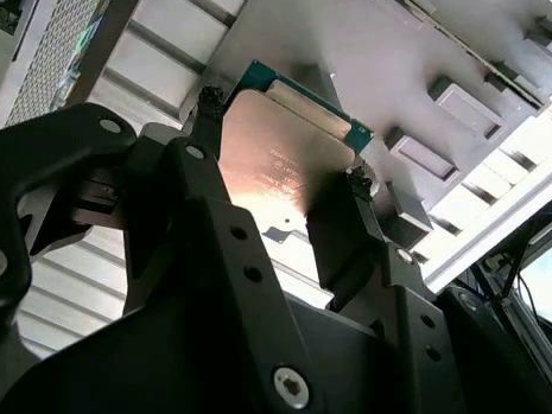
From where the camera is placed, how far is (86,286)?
44.9 cm

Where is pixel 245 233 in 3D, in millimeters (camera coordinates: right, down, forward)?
(-6, 5, 88)

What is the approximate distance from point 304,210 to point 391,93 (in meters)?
0.216

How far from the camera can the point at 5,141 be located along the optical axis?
83 millimetres

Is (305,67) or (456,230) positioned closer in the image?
(305,67)

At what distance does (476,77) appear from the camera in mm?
337

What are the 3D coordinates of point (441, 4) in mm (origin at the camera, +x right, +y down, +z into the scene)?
(107, -132, 308)

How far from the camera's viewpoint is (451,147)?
0.368 meters

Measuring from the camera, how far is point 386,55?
0.325 meters

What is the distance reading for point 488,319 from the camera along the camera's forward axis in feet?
0.366

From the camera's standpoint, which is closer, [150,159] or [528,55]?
[150,159]

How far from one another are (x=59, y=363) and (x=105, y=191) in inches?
1.93

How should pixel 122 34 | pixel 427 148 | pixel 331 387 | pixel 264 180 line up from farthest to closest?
1. pixel 427 148
2. pixel 122 34
3. pixel 264 180
4. pixel 331 387

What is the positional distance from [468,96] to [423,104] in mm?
30

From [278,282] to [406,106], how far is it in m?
0.296

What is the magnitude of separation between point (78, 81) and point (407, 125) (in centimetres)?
23.8

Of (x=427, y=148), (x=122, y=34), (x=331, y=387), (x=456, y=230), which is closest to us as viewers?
(x=331, y=387)

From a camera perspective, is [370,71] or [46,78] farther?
[370,71]

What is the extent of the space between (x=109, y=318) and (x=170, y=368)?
1.462 ft

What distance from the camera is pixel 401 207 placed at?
14.15 inches

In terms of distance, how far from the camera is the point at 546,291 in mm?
1493

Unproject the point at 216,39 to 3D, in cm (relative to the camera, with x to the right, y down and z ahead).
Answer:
(-4.1, -11.6, 31.9)

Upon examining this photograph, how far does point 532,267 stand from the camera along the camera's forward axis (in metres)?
1.427
